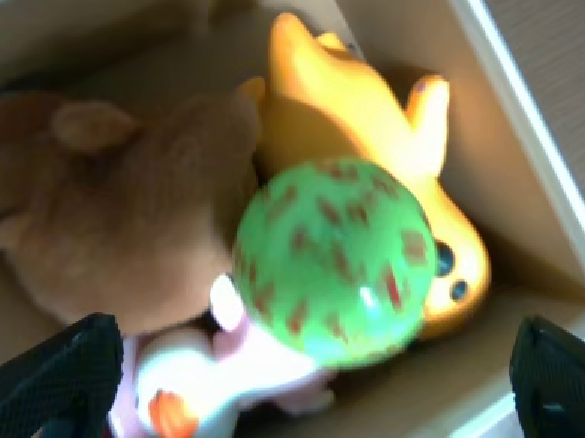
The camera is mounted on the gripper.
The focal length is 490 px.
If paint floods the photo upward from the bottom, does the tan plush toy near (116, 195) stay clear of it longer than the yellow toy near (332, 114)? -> No.
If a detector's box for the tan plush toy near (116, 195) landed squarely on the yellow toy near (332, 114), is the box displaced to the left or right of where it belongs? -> Right.
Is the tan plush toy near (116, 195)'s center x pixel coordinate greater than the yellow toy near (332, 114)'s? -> No.
